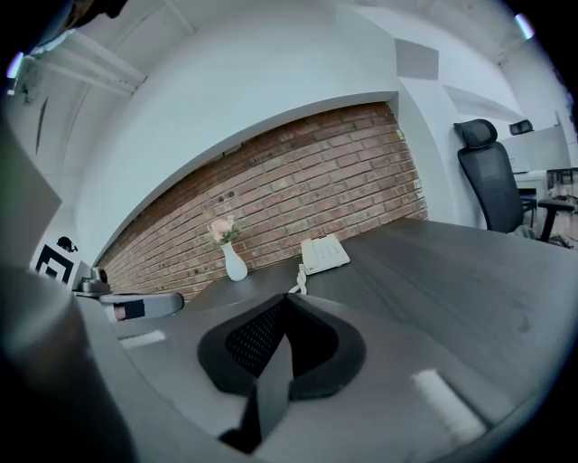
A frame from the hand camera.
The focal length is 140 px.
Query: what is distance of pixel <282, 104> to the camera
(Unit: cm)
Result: ~48.4 centimeters
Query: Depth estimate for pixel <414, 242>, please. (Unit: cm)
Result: ~35.8 centimeters
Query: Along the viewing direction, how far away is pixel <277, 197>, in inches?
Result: ~26.9 inches
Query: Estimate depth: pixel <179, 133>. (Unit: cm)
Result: ~54.1 centimeters
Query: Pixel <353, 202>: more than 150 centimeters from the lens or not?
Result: No
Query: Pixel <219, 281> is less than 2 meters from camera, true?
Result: Yes
